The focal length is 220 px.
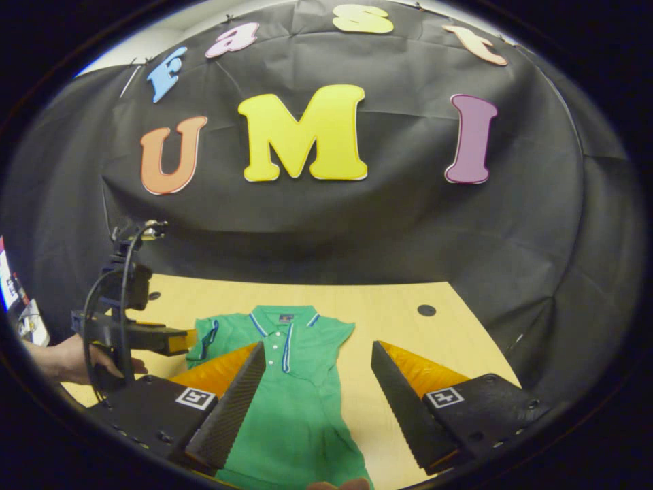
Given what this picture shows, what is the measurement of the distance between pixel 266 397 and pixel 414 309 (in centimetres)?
44.4

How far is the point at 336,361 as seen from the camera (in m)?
0.385

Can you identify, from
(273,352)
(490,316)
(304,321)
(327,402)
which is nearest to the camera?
(327,402)

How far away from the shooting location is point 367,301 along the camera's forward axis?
1.904ft

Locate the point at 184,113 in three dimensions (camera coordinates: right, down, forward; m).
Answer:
(-0.470, -0.512, 0.482)

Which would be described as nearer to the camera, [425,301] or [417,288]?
[425,301]

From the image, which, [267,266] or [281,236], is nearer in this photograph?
[281,236]

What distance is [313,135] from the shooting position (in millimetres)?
498

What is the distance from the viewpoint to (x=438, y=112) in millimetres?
412

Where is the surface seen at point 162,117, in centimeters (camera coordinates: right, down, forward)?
(-58.2, -53.8, 47.4)

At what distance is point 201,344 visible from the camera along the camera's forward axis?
0.377 metres

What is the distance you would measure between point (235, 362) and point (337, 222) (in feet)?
1.728

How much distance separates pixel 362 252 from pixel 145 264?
93.6 centimetres

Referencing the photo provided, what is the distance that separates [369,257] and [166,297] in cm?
66.4

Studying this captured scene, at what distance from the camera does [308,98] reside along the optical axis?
453 millimetres

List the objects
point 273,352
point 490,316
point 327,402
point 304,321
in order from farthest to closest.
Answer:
point 490,316
point 304,321
point 273,352
point 327,402

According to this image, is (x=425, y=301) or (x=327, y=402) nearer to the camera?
(x=327, y=402)

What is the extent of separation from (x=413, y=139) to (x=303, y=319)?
0.583m

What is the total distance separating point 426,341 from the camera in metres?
0.425

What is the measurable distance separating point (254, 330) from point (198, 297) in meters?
0.247

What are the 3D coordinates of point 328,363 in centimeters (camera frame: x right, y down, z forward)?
(0.6, 26.3, 37.1)

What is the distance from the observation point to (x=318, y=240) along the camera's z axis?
2.097 ft

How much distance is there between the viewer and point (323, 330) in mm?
466
